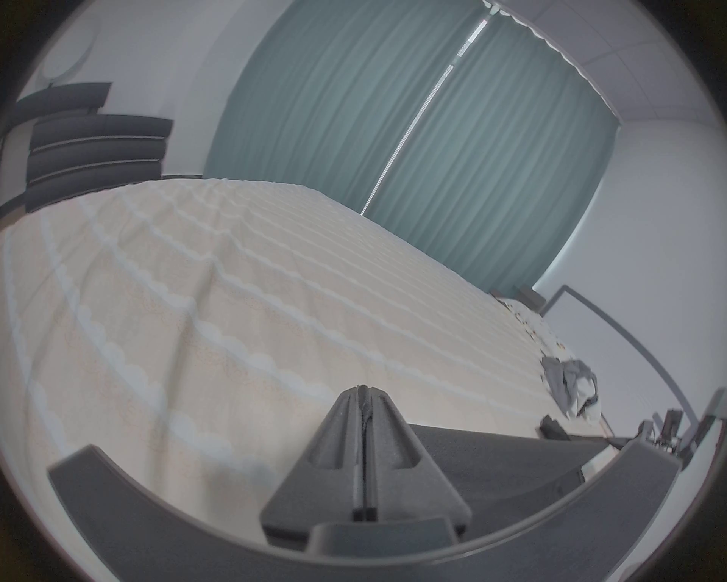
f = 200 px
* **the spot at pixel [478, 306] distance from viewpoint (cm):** 76
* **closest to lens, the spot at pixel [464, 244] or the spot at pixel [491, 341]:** spot at pixel [491, 341]
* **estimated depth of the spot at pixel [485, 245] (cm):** 147
